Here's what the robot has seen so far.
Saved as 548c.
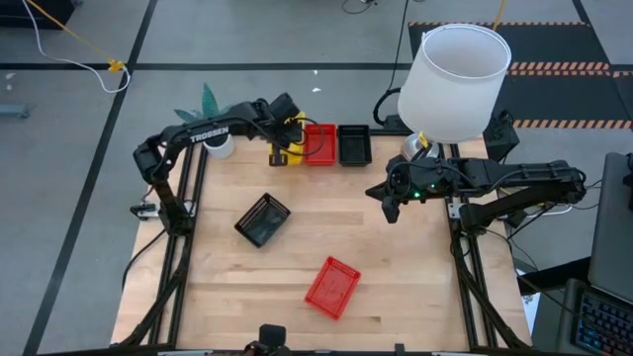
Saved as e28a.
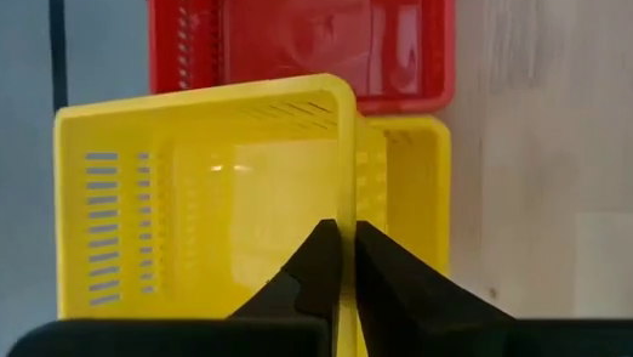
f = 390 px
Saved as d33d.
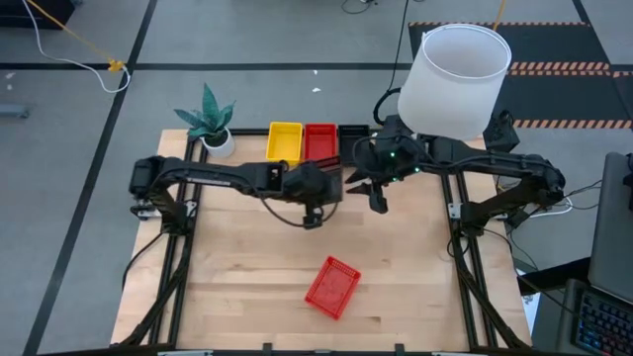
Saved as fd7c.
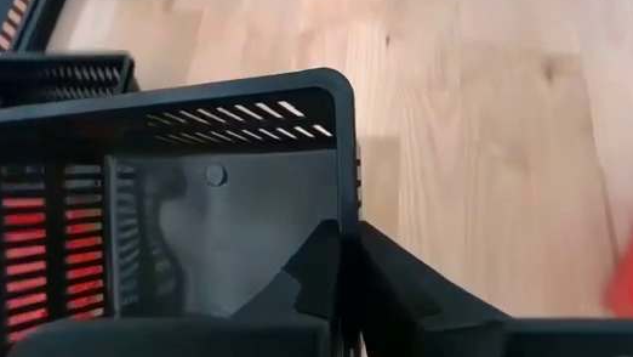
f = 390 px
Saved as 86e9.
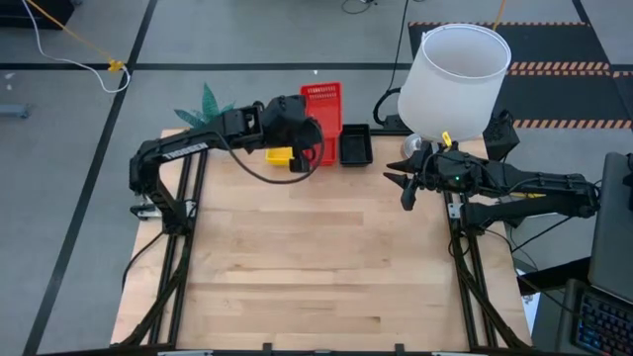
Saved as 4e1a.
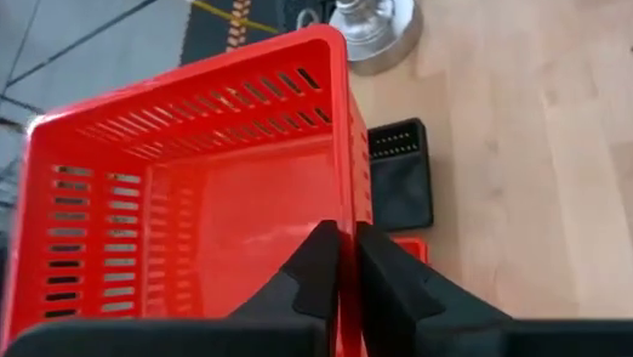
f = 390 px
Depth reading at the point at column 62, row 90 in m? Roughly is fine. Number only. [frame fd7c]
0.33
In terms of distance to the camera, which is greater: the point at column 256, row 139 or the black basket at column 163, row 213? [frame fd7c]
black basket at column 163, row 213
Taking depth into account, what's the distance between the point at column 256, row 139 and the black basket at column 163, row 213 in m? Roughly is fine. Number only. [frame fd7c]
0.06
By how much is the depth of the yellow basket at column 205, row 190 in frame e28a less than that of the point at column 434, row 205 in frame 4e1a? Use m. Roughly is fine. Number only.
0.24
